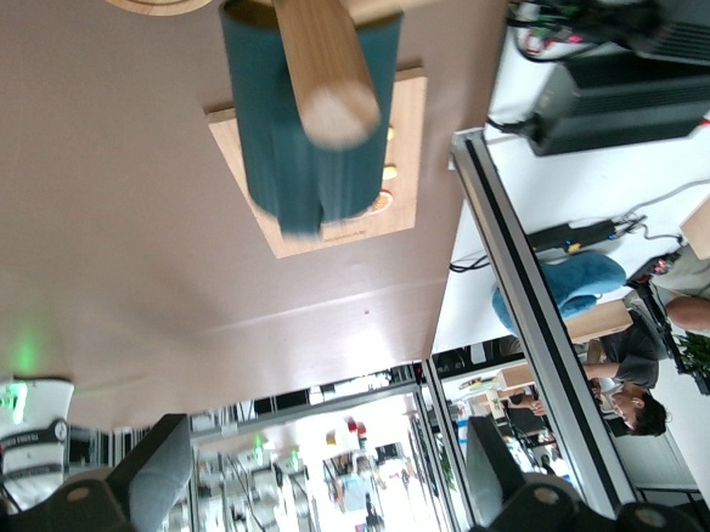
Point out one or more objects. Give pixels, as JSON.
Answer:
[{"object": "cup", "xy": [311, 151]}]

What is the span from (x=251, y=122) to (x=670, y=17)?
495 mm

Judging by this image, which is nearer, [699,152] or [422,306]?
[699,152]

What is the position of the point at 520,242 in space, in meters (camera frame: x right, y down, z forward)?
(0.199, -0.028, 0.564)

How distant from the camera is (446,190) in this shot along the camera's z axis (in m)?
0.742

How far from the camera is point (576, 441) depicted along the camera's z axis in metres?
0.467

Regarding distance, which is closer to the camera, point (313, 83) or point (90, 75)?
point (313, 83)

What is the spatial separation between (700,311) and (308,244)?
150.7cm

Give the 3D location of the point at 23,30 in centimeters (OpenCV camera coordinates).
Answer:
(-27.1, -19.3, 38.4)

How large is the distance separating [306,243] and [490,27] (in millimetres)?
429

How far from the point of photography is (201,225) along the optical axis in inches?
26.88

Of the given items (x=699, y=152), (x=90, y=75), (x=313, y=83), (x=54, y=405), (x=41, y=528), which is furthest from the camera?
(x=54, y=405)

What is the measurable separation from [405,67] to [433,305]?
2.663 feet

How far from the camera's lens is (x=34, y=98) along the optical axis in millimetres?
442

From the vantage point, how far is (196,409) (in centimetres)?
166.5

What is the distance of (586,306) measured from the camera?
1.241 metres

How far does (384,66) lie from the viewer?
0.574 feet

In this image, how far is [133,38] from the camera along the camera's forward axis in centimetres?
41.0
